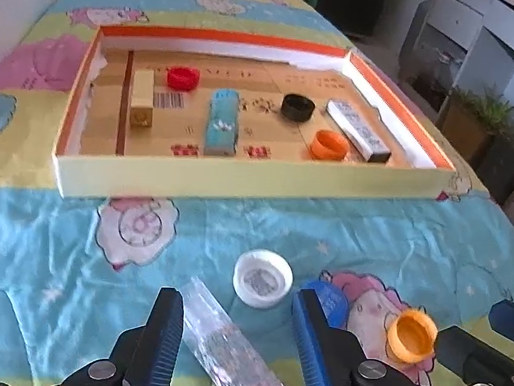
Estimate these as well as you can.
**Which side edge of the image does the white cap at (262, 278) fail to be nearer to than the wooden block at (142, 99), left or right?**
left

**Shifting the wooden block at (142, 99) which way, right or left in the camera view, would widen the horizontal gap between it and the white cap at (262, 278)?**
left

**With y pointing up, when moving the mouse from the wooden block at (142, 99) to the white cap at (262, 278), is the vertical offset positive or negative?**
negative

